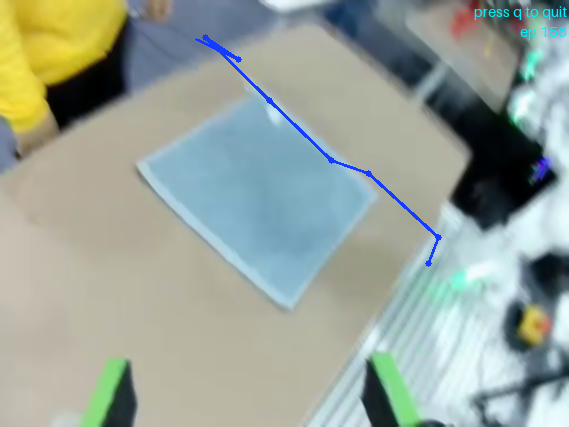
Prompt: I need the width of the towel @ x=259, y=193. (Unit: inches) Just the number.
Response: 12.9

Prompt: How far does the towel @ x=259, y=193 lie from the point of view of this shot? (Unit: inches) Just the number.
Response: 27.9

